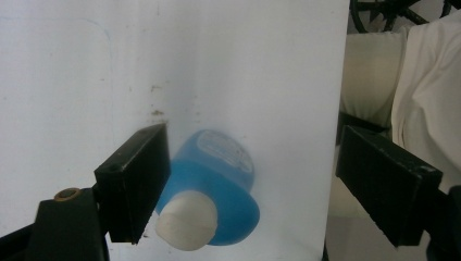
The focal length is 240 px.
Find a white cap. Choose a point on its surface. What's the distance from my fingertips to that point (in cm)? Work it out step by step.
Where the fingertips would meet: pixel (250, 146), depth ≈ 11.4 cm
White cap: pixel (186, 225), depth ≈ 12.7 cm
Forward = object depth - fingertip depth = 12.7 - 11.4 = 1.3 cm
Right of the fingertips ≈ -3.4 cm
Down from the fingertips ≈ 4.4 cm
Distance = √(forward² + right² + down²) = √(1.3² + (-3.4)² + 4.4²) = 5.7 cm
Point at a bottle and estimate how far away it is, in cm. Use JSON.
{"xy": [207, 209], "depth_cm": 13.6}
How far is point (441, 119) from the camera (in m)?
0.34
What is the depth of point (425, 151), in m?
0.36
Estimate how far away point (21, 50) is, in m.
0.31
